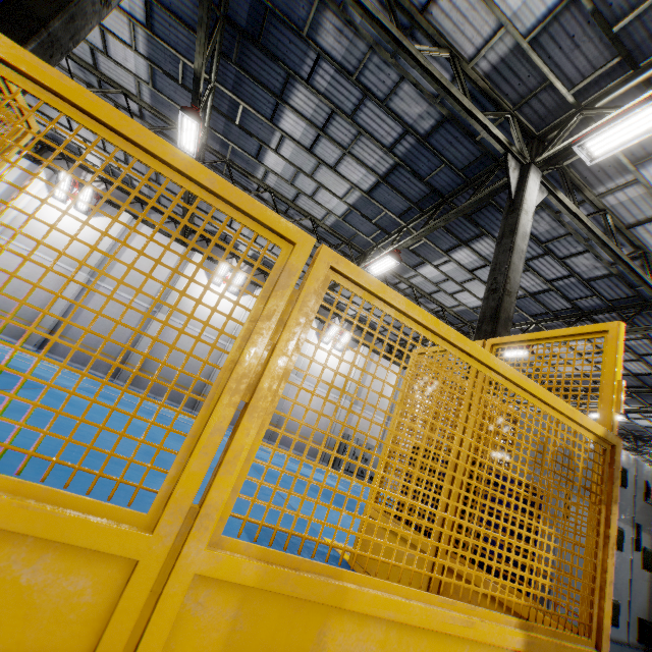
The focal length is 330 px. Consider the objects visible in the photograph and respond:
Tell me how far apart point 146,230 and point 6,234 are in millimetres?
5775

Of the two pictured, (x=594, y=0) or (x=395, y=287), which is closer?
(x=594, y=0)

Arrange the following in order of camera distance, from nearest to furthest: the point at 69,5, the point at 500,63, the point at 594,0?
the point at 69,5 → the point at 594,0 → the point at 500,63

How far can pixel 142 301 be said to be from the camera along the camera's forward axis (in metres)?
17.2

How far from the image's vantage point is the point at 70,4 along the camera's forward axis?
3.62 m

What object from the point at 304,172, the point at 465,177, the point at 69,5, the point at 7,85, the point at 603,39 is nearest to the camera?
the point at 7,85

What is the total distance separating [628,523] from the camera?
3824 millimetres

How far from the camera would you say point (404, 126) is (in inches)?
341

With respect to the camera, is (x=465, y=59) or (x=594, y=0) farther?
(x=465, y=59)

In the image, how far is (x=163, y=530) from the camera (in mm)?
825

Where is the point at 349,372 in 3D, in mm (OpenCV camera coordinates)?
(85, 165, 1161)

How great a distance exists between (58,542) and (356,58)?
32.3ft

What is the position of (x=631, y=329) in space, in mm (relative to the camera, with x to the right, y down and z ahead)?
(10332, 121, 11039)

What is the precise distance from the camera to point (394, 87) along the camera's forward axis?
7887 millimetres

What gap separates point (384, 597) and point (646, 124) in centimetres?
819

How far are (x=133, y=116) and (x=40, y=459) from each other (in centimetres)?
1402

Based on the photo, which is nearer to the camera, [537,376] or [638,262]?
[638,262]

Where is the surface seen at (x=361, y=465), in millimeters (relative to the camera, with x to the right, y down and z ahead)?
(121, 479, 1122)

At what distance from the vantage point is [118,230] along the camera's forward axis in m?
17.0

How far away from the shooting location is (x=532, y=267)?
11625mm

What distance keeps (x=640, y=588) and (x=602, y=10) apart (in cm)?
873

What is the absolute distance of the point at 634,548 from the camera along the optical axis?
3.79 meters

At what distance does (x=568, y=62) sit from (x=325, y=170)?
6759mm
